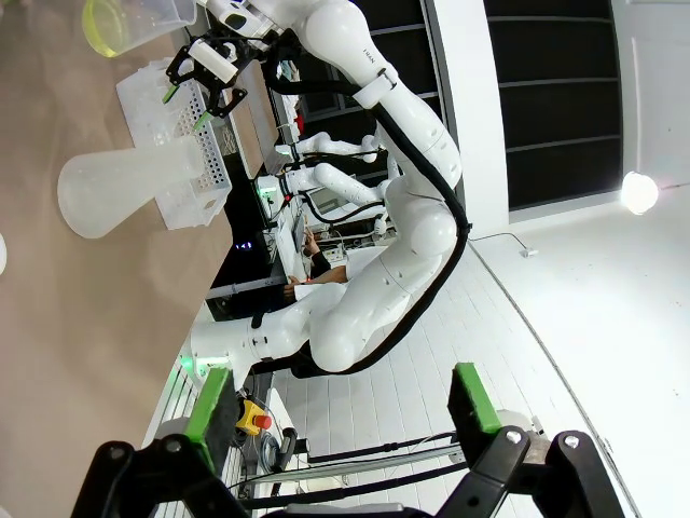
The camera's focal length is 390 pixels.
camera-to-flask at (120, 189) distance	36 centimeters
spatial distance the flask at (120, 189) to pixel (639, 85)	628 centimeters
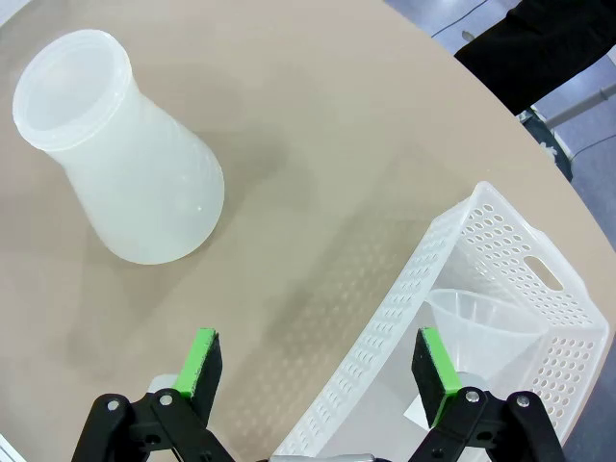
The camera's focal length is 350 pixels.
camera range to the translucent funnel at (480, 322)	29 centimeters
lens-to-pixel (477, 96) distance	32 centimeters
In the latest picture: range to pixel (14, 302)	22 centimeters
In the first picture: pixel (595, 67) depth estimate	416 centimeters
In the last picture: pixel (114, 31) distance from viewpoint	26 centimeters
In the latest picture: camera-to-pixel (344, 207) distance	28 centimeters
